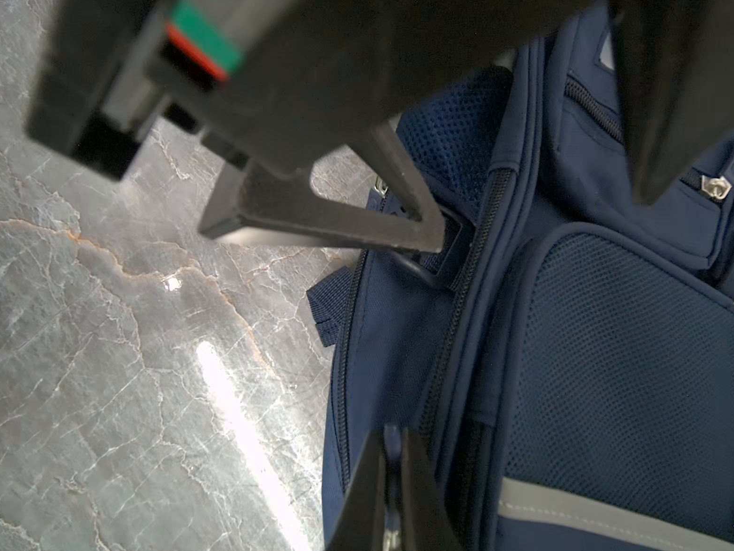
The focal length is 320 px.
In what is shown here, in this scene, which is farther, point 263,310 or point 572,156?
point 263,310

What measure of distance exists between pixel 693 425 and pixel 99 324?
0.296 metres

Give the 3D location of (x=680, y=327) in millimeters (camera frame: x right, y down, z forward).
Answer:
(135, 21, 129)

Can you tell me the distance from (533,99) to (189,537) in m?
0.277

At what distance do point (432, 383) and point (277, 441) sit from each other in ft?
0.416

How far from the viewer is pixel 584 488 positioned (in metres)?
0.104

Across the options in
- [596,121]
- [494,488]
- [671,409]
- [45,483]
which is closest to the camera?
[494,488]

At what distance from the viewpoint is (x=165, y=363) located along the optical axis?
192 mm

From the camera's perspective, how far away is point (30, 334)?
192 mm

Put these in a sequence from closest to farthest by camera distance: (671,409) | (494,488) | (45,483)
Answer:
1. (494,488)
2. (671,409)
3. (45,483)

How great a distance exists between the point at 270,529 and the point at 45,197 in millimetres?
222

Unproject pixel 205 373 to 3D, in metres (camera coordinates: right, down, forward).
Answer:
(-0.093, 0.053, 0.192)

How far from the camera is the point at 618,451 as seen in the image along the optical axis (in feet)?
0.358

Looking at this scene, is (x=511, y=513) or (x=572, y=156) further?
(x=572, y=156)

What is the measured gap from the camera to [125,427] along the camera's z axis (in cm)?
19.0

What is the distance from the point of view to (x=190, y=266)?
0.637 ft

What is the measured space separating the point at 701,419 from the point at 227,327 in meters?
0.232

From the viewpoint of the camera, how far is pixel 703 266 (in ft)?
0.479

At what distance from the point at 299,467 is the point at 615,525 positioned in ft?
0.502

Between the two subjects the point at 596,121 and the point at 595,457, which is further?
the point at 596,121

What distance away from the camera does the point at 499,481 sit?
0.095 m

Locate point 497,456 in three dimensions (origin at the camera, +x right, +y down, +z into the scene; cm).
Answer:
(4.0, 5.2, 9.6)

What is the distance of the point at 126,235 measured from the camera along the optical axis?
19.4 centimetres
